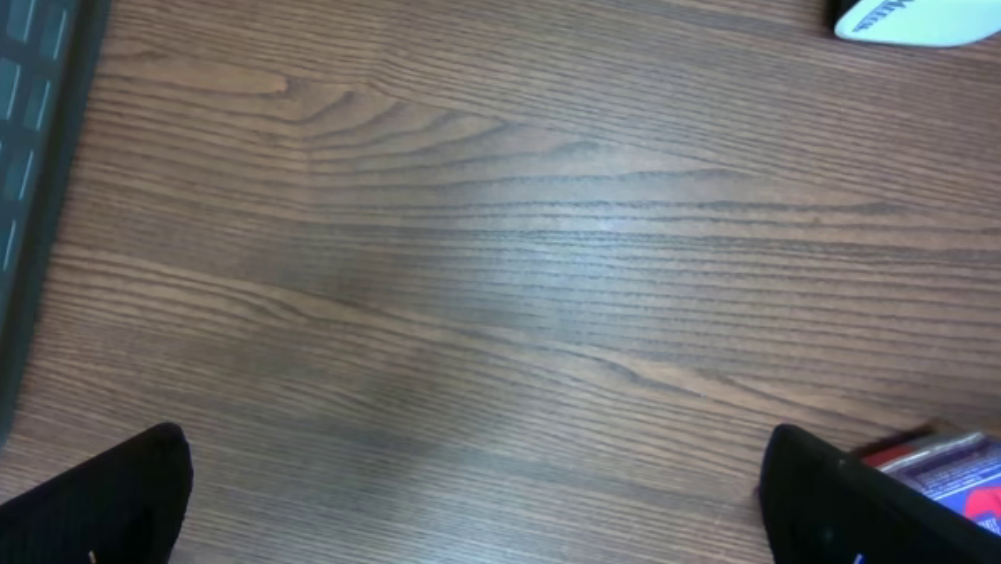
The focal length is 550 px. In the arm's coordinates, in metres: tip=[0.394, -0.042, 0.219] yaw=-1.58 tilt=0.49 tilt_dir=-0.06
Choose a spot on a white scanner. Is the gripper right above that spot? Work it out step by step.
White scanner: pixel (914, 0)
Spot straight below the gripper: (453, 335)
Gap right in the picture ≈ 0.238 m
Gap up in the picture ≈ 0.178 m
Picture right, in the arm's axes = (cos(yaw), sin(yaw)) = (cos(-1.58), sin(-1.58)) = (-0.009, -1.000)
Picture up, in the arm's axes = (-sin(yaw), cos(yaw)) = (1.000, -0.009)
Move = gap right × picture right + gap up × picture up = 0.238 × (-0.009, -1.000) + 0.178 × (1.000, -0.009) = (0.176, -0.240) m
New position = tip + move = (0.394, -0.042) + (0.176, -0.240) = (0.570, -0.282) m
Distance to move = √(0.176² + (-0.240)²) = 0.298 m
Lined up (within 0.02 m)? 0.298 ≥ 0.02, so no
